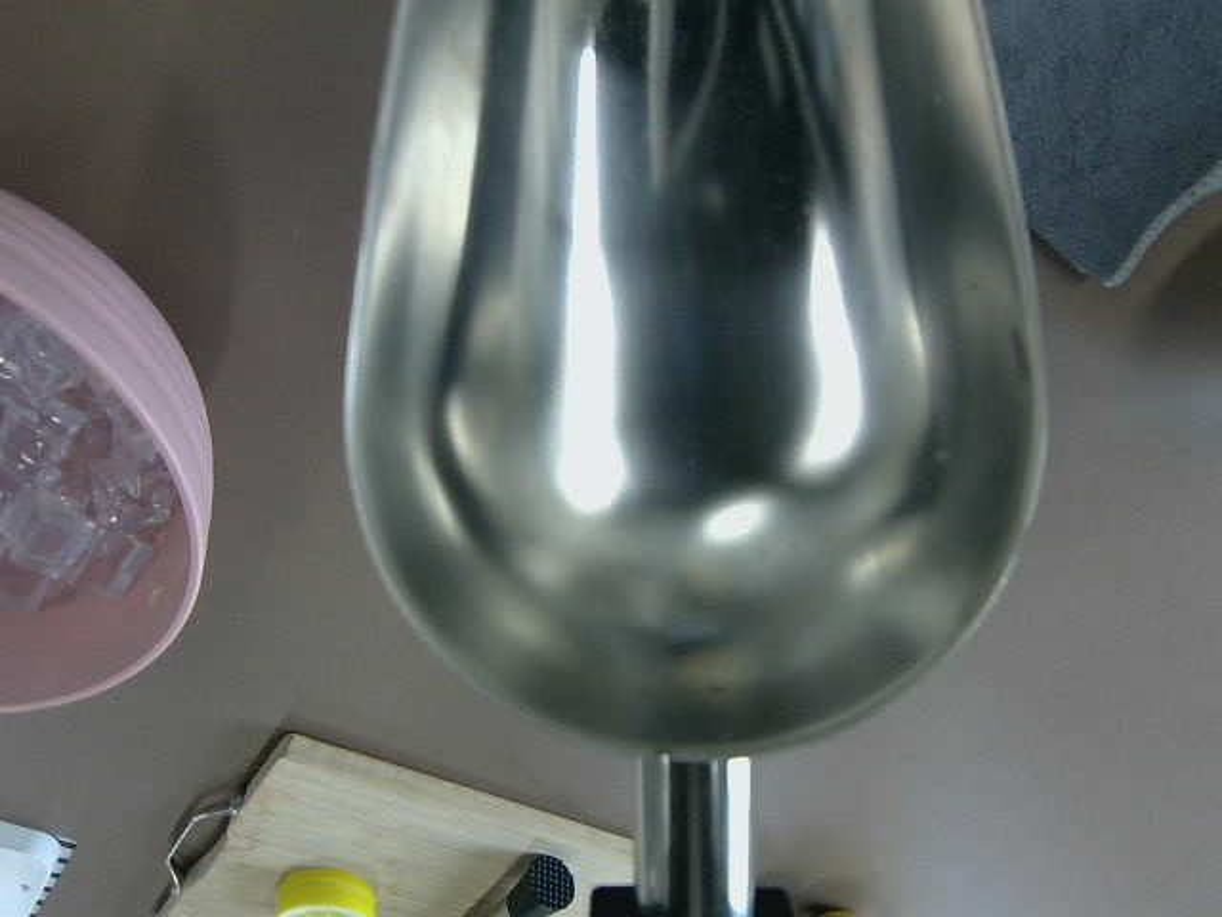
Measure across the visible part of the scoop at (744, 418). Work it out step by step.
True size ≈ 12.4 cm
Opposite edges: (346, 418), (1041, 418)
Apparent size = 1041 - 346 = 695 px
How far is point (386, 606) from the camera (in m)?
0.428
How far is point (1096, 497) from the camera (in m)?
0.410
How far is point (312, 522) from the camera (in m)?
0.396
